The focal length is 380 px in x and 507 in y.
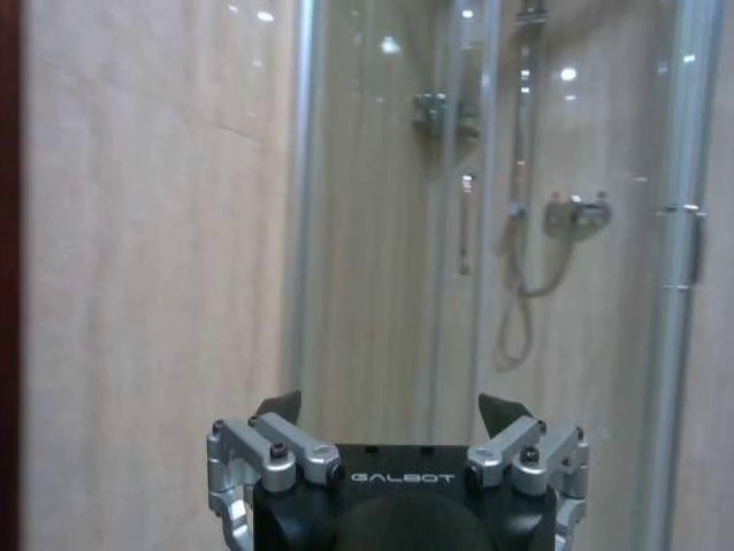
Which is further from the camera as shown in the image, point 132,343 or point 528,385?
point 528,385

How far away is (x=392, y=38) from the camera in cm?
84.9

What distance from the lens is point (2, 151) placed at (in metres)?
0.491

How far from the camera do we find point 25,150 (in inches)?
20.68

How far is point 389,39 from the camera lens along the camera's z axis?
84.5cm

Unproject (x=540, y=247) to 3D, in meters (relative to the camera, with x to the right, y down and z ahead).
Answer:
(0.641, -0.077, 1.367)

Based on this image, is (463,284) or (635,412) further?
(635,412)

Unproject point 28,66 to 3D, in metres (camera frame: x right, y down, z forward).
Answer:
(-0.466, -0.216, 0.524)

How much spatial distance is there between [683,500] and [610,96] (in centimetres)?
100.8

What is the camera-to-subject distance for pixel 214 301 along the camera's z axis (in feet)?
2.543

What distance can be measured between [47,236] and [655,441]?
1282 mm

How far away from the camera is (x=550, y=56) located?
1368mm

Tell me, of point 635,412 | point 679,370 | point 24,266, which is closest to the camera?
point 24,266

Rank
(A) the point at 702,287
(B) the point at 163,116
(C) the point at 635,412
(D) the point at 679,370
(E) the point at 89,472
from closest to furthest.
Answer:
(E) the point at 89,472 → (B) the point at 163,116 → (D) the point at 679,370 → (A) the point at 702,287 → (C) the point at 635,412

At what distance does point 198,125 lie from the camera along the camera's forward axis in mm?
727

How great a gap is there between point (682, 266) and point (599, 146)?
542 millimetres

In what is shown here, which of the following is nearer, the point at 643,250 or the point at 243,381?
the point at 243,381

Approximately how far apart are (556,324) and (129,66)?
1348 millimetres

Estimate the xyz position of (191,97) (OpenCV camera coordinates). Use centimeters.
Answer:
(-33.2, -25.4, 71.4)

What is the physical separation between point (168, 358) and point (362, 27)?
0.691 meters

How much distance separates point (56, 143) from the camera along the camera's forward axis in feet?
1.813

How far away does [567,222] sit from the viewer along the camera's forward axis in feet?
4.339

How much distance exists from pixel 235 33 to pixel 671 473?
3.981ft
